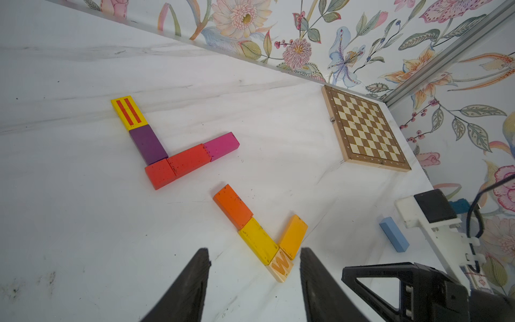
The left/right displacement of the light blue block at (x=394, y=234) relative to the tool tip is twenty-nine centimetres right.
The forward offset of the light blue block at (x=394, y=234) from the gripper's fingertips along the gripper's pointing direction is twenty centimetres.
